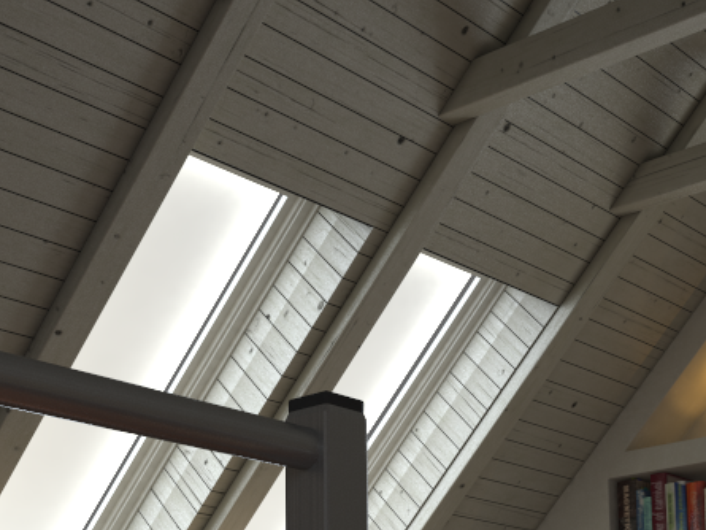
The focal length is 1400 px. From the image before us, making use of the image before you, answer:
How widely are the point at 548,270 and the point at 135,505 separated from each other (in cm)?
108

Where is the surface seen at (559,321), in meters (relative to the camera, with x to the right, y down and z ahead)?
(0.48, 0.13, 3.31)

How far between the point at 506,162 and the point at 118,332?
88cm

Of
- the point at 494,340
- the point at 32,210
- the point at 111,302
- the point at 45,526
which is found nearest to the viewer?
the point at 32,210

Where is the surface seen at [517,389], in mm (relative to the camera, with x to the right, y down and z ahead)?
(391, 290, 3346)

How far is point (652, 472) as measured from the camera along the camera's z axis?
3593 millimetres

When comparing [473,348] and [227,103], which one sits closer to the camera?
[227,103]

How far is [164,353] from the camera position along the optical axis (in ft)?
10.2

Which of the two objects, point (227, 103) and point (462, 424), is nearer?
point (227, 103)

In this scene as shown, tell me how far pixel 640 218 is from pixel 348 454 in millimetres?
2579

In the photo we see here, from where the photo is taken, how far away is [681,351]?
3.62 m

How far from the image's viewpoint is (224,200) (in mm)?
3002

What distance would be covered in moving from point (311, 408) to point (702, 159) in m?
2.48

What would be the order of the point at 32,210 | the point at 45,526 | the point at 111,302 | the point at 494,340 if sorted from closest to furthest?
1. the point at 32,210
2. the point at 111,302
3. the point at 45,526
4. the point at 494,340

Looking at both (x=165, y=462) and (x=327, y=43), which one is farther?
(x=165, y=462)

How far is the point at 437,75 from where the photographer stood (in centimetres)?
278

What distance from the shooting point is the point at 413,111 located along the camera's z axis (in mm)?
2790

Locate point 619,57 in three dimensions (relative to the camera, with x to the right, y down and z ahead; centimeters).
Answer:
(48, -37, 260)

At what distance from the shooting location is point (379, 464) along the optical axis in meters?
3.57

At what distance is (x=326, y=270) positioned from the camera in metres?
2.96

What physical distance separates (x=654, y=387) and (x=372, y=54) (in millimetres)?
1404

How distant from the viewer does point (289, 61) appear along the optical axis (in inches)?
102

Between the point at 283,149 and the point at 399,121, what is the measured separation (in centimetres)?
25
